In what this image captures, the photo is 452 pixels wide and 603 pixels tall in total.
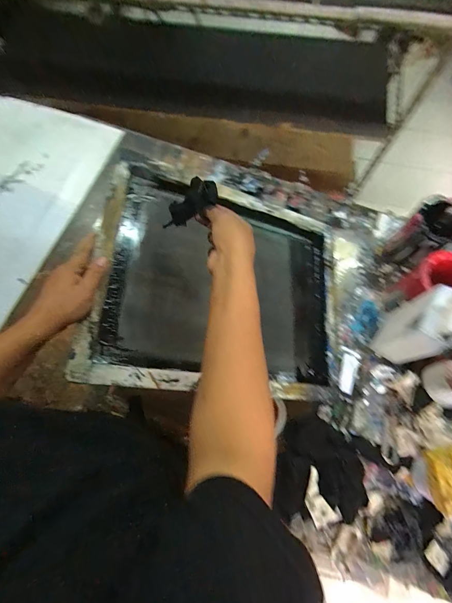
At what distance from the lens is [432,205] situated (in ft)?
2.03

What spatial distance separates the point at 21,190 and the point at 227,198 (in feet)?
1.91

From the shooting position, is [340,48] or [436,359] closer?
[436,359]

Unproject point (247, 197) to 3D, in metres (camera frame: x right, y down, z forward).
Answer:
(0.045, -0.222, 0.641)

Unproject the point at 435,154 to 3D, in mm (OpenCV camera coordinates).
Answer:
(1164, -818, 1661)

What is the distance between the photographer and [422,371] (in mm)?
633

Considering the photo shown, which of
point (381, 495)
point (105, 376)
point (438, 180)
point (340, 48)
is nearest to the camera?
point (105, 376)

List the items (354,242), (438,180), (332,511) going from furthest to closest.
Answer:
(438,180)
(354,242)
(332,511)

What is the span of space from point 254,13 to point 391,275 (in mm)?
1150

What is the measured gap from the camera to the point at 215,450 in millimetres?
287

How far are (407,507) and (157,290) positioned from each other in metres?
0.63

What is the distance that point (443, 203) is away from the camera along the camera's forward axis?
61.4cm

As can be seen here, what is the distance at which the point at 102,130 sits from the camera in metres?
0.88

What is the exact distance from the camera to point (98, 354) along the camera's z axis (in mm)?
465

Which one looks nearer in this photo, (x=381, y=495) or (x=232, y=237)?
(x=232, y=237)

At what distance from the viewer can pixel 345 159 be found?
1875 mm

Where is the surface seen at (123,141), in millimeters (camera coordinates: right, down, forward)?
(-290, -449, 842)

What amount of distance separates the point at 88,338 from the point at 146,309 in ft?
0.37

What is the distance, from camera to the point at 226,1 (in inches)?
40.46

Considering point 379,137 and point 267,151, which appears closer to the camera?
point 379,137

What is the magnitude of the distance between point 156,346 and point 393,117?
5.210 feet

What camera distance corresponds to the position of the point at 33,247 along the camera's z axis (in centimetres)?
75.5

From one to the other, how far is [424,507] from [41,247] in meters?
1.01
